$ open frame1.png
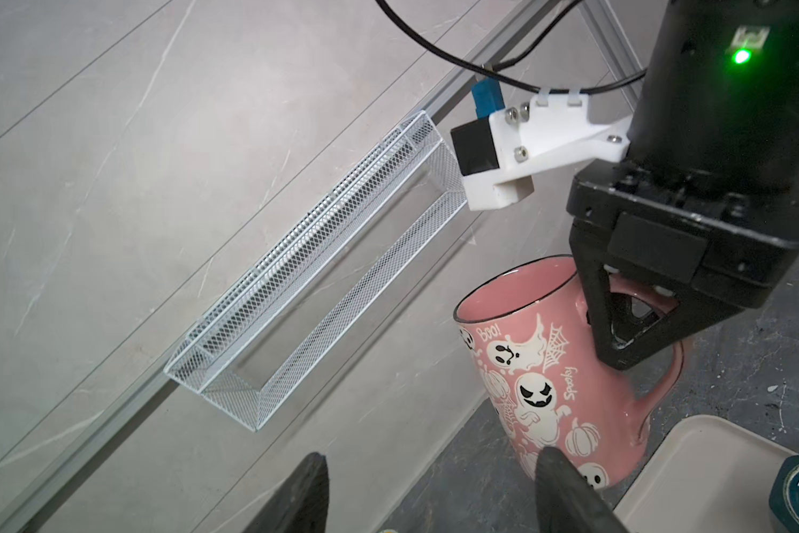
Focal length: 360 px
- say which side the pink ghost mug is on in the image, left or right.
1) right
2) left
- 1
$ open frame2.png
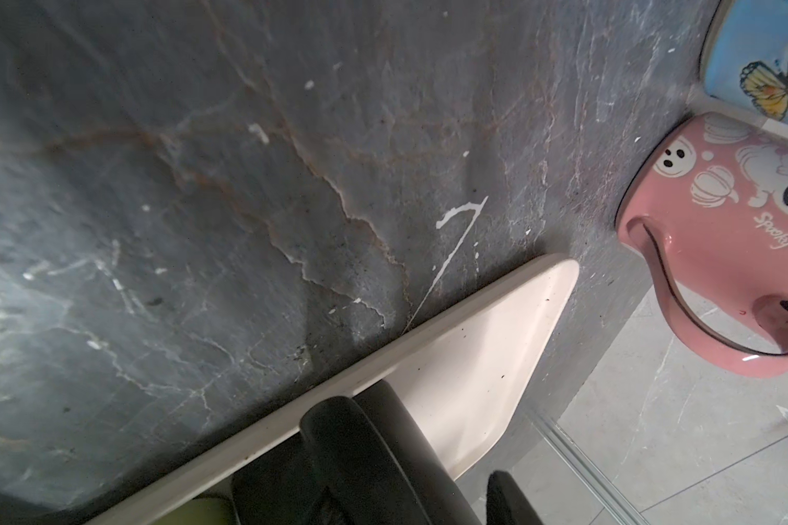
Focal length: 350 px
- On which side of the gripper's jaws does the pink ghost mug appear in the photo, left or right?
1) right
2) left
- 1
